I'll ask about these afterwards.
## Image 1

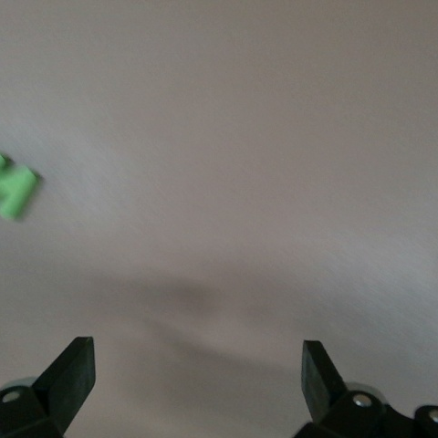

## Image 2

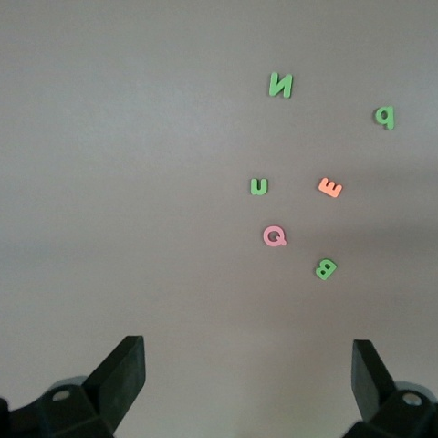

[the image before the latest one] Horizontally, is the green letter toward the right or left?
left
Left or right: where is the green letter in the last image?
right
